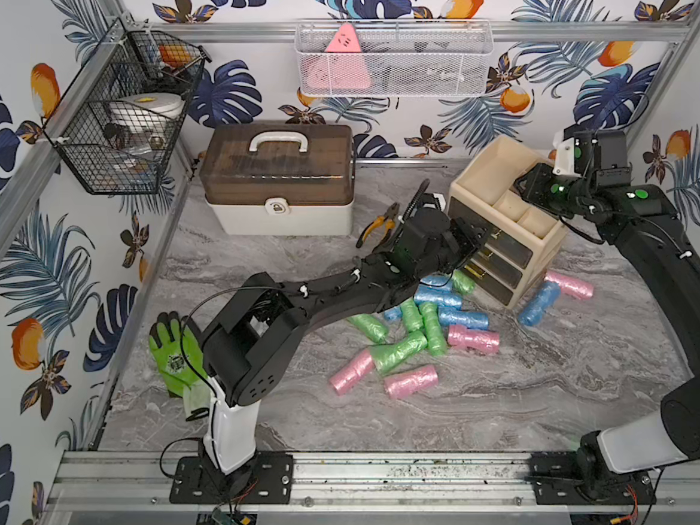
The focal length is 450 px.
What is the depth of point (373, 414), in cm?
83.2
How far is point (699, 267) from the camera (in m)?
0.496
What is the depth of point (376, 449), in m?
0.796
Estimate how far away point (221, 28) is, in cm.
96.3
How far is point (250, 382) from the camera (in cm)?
48.5
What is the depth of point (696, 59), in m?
0.966
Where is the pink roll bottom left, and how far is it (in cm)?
(364, 361), 87.4 cm
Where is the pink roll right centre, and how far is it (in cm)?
(483, 342), 88.7 cm
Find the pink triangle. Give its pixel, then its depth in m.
(343, 69), 0.910 m
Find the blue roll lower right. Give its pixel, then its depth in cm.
(447, 316), 91.8 cm
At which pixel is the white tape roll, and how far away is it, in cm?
(150, 108), 82.0 cm
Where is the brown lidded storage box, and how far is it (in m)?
(253, 182), 0.975 m
